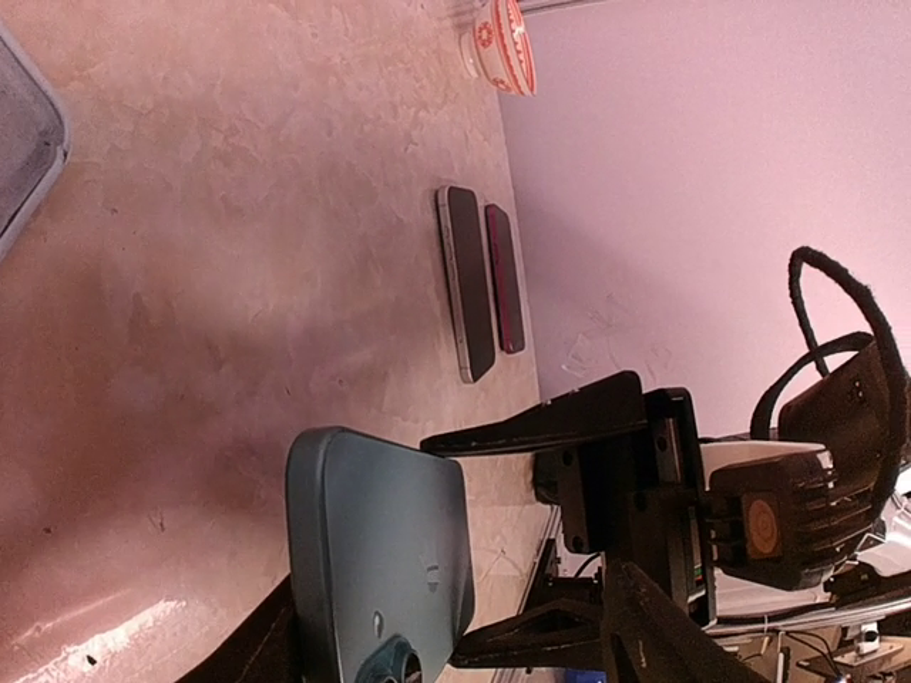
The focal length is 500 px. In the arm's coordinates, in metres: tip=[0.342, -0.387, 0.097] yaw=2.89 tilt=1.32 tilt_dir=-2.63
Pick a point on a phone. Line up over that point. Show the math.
Phone: pixel (457, 202)
Going straight down, the gripper lands at: (383, 585)
Gap right in the image ≈ 0.203 m
Gap up in the image ≈ 0.223 m
Image right, in the arm's axes = (cos(yaw), sin(yaw)) = (cos(2.89), sin(2.89)) = (-0.969, 0.249)
Image up, in the arm's axes = (-sin(yaw), cos(yaw)) = (-0.249, -0.969)
Move = gap right · image right + gap up · image up = 0.203 · (-0.969, 0.249) + 0.223 · (-0.249, -0.969) = (-0.252, -0.166) m
New position = tip + move = (0.342, -0.387) + (-0.252, -0.166) = (0.090, -0.553) m
Distance to move = √((-0.252)² + (-0.166)²) = 0.302 m
Lined up before the move (within 0.02 m)? 0.302 ≥ 0.02, so no
